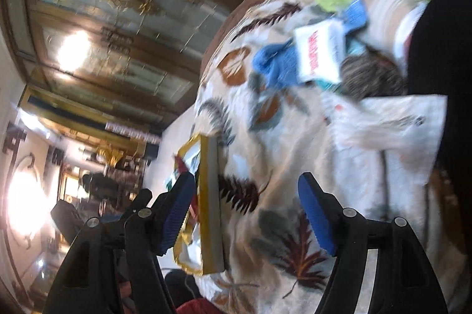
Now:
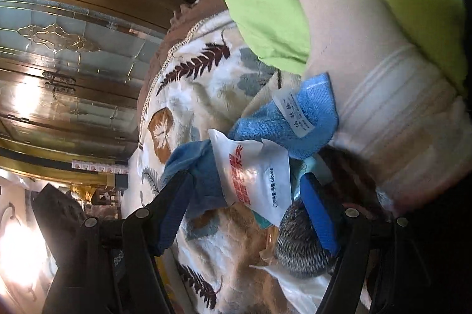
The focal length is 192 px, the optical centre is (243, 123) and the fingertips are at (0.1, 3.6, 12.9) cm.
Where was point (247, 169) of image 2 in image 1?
[320, 41]
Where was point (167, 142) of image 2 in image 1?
[242, 66]
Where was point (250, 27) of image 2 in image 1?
out of view
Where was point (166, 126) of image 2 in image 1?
[244, 54]
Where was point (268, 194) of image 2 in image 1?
[333, 54]
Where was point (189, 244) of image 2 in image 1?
[249, 138]
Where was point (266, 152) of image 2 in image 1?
[332, 27]
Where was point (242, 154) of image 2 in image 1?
[317, 33]
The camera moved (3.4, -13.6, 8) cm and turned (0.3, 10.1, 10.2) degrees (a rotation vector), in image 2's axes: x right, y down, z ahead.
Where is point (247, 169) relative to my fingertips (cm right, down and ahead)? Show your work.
Same point in image 1: (320, 41)
Lens distortion: too large to triangulate
Depth by eye ≈ 12.2 cm
Right of the camera = (x − centre x) × depth / focal length = (247 − 243) × 12.2 / 192 = 0.3 cm
Down from the camera = (y − centre y) × depth / focal length = (169 − 123) × 12.2 / 192 = 2.9 cm
Offset = (right, down, depth) − fingertips = (0.3, 2.9, 12.2) − (0.1, 3.6, 12.9) = (0.2, -0.7, -0.7) cm
Would the fingertips close on that exact spot? yes
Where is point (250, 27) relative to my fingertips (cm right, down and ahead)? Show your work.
Same point in image 1: out of view, so can't triangulate
Depth by eye ≈ 17.4 cm
Right of the camera ≈ 0.7 cm
Down from the camera ≈ -9.6 cm
Offset = (right, down, depth) − fingertips = (0.7, -9.6, 17.4) − (0.1, 3.6, 12.9) = (0.6, -13.2, 4.5) cm
Would the fingertips close on that exact spot? no
